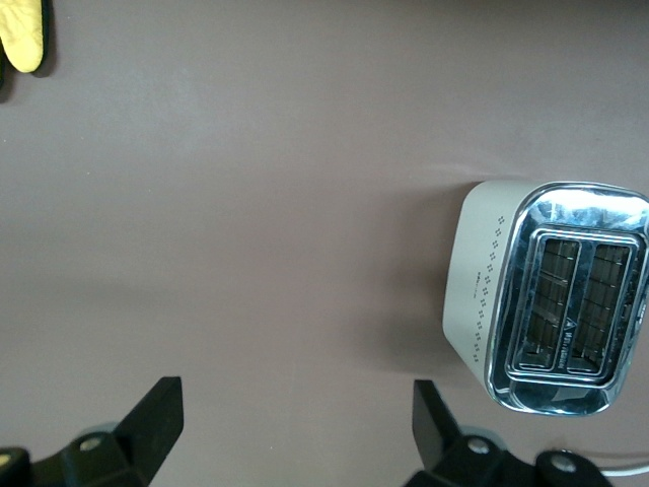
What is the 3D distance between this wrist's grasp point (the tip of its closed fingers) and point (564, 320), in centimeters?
35.3

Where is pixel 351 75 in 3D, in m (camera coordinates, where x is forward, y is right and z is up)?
(0.523, 0.032, 0.227)

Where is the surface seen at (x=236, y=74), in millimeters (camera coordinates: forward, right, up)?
(521, -120, 228)

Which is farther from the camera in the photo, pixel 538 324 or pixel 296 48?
pixel 296 48

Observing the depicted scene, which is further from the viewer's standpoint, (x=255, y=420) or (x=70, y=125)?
(x=255, y=420)

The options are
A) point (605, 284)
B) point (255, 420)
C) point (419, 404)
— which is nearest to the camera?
point (419, 404)

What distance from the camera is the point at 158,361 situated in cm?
59.1

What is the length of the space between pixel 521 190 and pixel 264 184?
324 millimetres

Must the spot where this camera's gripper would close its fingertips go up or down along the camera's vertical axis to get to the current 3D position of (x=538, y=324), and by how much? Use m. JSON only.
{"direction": "down", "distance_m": 0.027}

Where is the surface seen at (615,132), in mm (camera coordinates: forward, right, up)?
(540, 400, 157)

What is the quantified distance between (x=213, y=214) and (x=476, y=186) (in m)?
0.372

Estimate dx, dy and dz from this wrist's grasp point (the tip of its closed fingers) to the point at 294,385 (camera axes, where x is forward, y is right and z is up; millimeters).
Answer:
(436, -39, -154)

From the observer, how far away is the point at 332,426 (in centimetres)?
61.3

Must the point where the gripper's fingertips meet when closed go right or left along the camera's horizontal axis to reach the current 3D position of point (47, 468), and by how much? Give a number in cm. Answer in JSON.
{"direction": "left", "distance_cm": 6.3}

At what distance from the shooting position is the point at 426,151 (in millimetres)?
542

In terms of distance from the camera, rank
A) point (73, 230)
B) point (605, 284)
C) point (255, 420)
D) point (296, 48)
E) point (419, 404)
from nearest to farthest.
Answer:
point (419, 404) < point (605, 284) < point (296, 48) < point (73, 230) < point (255, 420)

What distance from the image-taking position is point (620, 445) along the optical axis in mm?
626

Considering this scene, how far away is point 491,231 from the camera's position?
0.434 metres

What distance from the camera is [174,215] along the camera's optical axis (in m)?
0.553

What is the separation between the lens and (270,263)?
0.567 metres

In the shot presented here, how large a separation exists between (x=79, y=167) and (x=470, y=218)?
1.749 ft

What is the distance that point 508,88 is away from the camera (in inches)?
20.80

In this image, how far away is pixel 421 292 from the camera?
577 millimetres

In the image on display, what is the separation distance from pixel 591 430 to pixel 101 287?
78.9cm

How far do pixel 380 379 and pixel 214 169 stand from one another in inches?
15.58

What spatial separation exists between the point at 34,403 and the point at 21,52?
503mm
